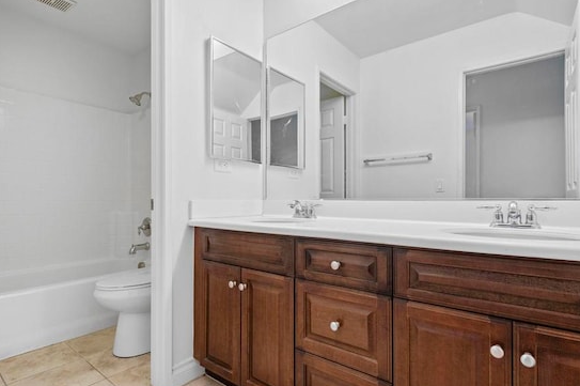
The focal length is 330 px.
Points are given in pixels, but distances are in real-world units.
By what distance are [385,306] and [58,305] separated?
2261 mm

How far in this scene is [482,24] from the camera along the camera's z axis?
1473 millimetres

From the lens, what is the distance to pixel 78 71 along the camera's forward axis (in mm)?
2853

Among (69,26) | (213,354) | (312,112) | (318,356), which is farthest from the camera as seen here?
(69,26)

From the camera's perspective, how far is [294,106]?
2129mm

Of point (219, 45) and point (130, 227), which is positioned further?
point (130, 227)

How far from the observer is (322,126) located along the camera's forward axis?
6.57 feet

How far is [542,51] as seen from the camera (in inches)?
52.4

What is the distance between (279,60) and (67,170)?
6.62 ft

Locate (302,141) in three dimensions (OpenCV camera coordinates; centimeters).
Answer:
(8, -32, 209)

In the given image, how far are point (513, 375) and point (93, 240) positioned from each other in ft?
10.2

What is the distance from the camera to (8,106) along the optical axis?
250 cm

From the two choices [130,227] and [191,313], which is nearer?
[191,313]

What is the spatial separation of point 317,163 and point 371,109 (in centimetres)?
44

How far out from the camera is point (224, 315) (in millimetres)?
1562

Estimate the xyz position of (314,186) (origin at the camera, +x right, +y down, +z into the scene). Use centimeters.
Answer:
(15, -4, 203)

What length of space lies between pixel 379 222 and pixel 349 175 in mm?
410

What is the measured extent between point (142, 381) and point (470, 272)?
1677mm

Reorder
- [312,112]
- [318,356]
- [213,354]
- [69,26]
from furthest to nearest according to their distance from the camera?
1. [69,26]
2. [312,112]
3. [213,354]
4. [318,356]

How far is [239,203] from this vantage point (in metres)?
2.03

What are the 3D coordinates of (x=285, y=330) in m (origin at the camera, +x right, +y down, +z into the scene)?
(-0.02, 0.54, 1.31)

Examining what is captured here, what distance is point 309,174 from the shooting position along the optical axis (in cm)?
205

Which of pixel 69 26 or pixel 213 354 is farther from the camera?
pixel 69 26
